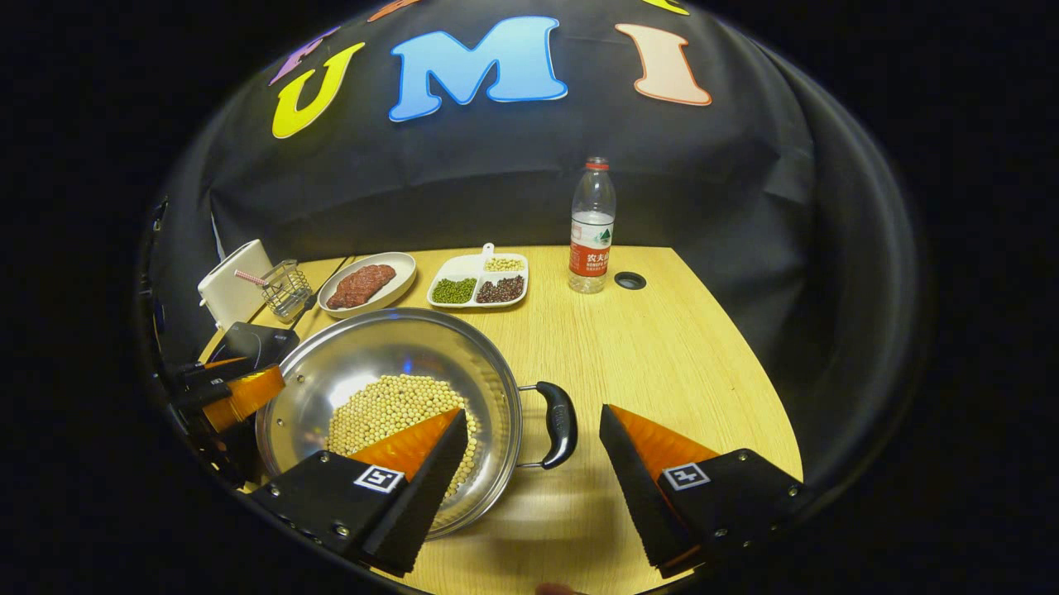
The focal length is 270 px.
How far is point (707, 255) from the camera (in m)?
0.527
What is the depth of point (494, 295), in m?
0.389
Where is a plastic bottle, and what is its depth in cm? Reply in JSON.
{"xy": [593, 207], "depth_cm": 32.6}
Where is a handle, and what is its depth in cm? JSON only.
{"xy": [560, 432], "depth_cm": 15.2}
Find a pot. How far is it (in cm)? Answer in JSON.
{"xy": [391, 341], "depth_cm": 27.4}
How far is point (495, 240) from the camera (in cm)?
54.4
